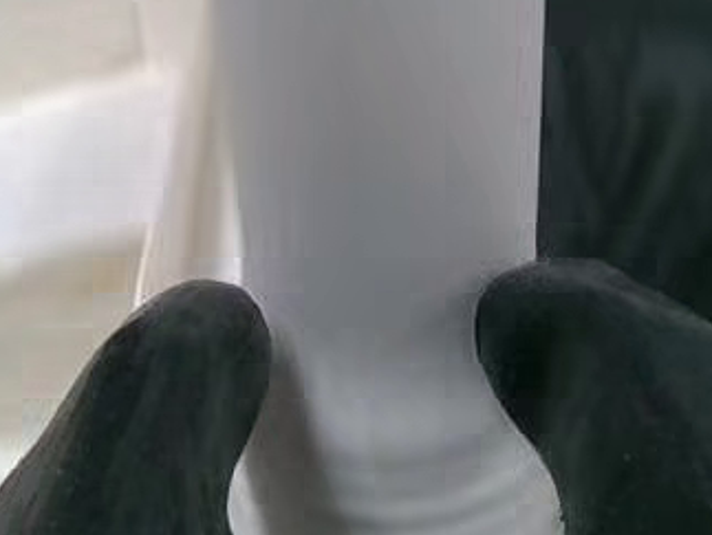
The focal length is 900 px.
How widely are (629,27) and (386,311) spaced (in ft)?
0.83

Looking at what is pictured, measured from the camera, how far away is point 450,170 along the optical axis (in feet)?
0.30

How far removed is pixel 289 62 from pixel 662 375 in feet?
0.14

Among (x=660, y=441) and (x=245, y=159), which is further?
(x=245, y=159)

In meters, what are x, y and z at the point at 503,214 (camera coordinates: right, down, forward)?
(0.016, -0.006, 0.099)

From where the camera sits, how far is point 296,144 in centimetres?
8.9

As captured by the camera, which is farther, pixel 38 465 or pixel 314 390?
pixel 314 390

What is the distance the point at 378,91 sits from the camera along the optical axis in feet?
0.28

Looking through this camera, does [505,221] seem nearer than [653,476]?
No

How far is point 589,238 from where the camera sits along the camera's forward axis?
205mm

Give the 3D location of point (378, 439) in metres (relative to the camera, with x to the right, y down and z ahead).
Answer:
(0.002, 0.020, 0.105)

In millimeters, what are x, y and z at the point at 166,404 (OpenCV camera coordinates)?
(-15, 11, 71)

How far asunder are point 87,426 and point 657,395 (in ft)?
0.14

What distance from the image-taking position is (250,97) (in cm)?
9.0

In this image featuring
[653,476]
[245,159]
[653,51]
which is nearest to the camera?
[653,476]

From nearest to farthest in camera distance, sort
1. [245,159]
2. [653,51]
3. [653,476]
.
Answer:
[653,476] < [245,159] < [653,51]

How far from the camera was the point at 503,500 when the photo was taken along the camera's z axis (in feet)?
0.36

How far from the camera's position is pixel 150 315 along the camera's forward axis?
8.3 cm

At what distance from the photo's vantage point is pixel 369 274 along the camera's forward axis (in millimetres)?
97

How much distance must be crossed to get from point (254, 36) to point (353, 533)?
0.06m

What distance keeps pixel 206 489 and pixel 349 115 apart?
0.04 meters

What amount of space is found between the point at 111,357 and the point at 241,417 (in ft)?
0.04

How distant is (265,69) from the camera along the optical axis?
0.09 metres
